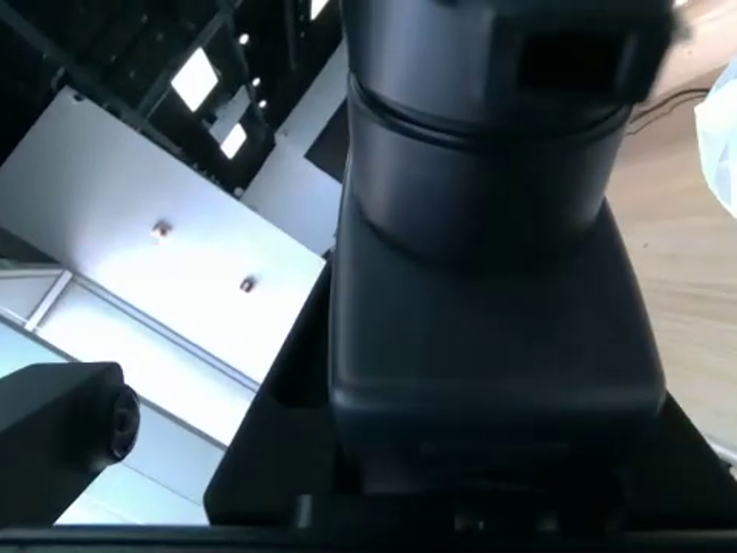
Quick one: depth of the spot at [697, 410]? about 409 mm
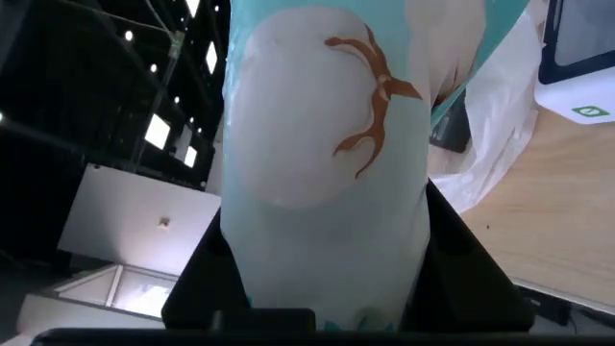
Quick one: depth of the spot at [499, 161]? about 333 mm
